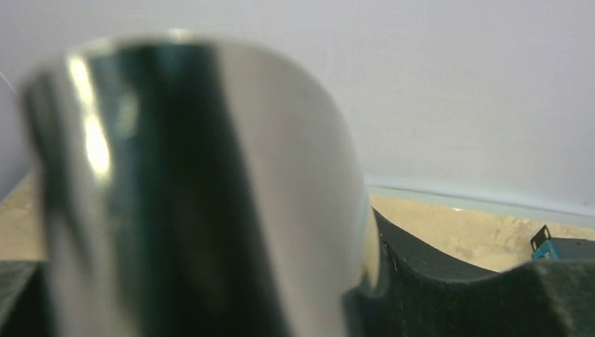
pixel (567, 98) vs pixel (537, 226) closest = pixel (567, 98)
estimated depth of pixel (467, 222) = 47.8 centimeters
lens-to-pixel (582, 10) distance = 31.1 centimeters
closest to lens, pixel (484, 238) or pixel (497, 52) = pixel (497, 52)
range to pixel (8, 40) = 51.4 centimeters
